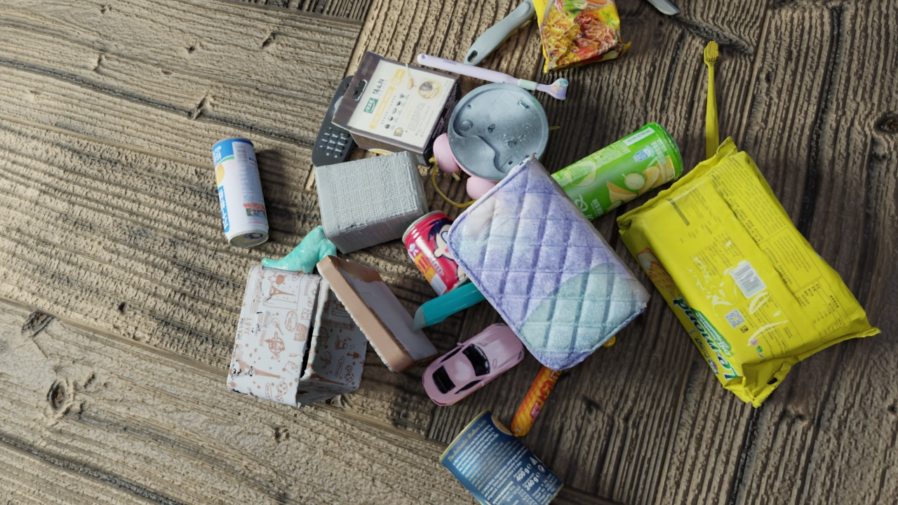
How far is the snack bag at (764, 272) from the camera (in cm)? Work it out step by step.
Endpoints: (675, 181), (803, 359)
Real size ≈ 22.9 cm
Size in pixels = √((803 - 675)² + (359 - 181)²) = 219 px
Focal length ≈ 640 px
Distance = focal length × real size / size in pixels = 640 × 22.9 / 219 = 66.9 cm
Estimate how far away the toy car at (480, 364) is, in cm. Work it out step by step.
Endpoints: (427, 394), (516, 335)
Real size ≈ 12.0 cm
Size in pixels = √((516 - 427)² + (394 - 335)²) = 107 px
Distance = focal length × real size / size in pixels = 640 × 12.0 / 107 = 71.8 cm
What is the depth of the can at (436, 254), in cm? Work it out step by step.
Endpoints: (420, 217), (455, 288)
Real size ≈ 9.2 cm
Size in pixels = √((455 - 420)² + (288 - 217)²) = 79 px
Distance = focal length × real size / size in pixels = 640 × 9.2 / 79 = 74.5 cm
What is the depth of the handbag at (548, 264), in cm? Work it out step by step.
Endpoints: (483, 195), (606, 342)
Real size ≈ 19.7 cm
Size in pixels = √((606 - 483)² + (342 - 195)²) = 192 px
Distance = focal length × real size / size in pixels = 640 × 19.7 / 192 = 65.7 cm
